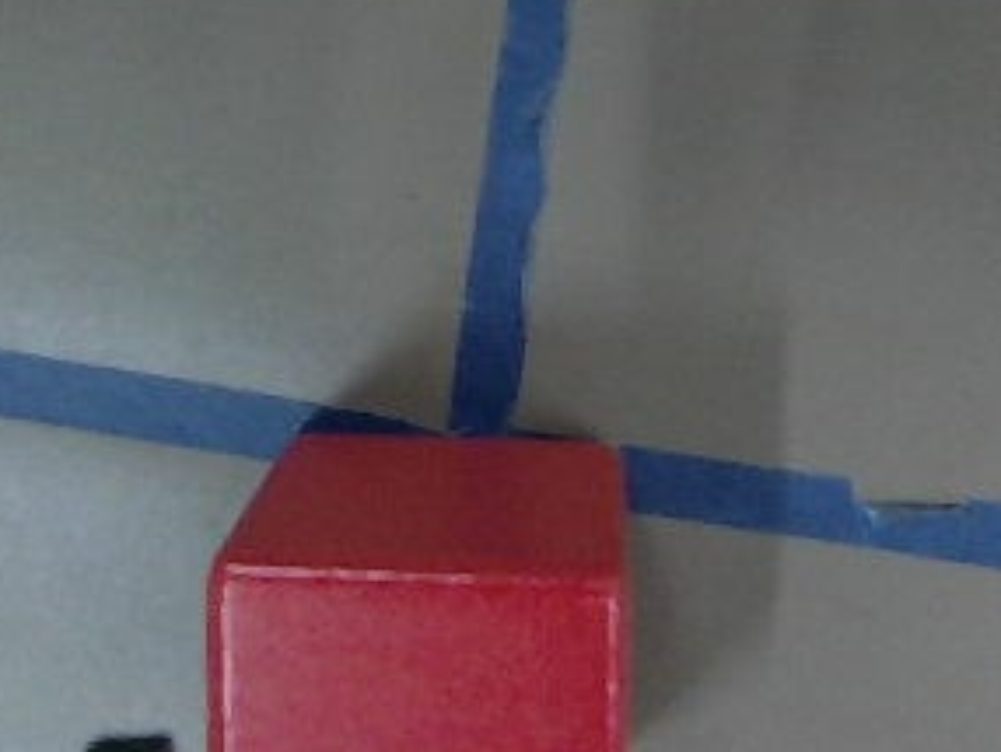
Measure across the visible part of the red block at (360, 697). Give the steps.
Physical size ≈ 4.9 cm
Opposite edges: (211, 697), (628, 697)
Size in the image = 628 - 211 = 417 px
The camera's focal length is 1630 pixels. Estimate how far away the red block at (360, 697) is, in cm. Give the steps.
Distance = focal length * physical size / size in the image = 1630 * 4.9 / 417 = 19.2 cm
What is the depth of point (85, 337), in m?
0.236
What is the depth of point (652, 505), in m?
0.236
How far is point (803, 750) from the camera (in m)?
0.240
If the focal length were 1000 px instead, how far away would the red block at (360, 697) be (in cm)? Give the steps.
Distance = focal length * physical size / size in the image = 1000 * 4.9 / 417 = 11.8 cm
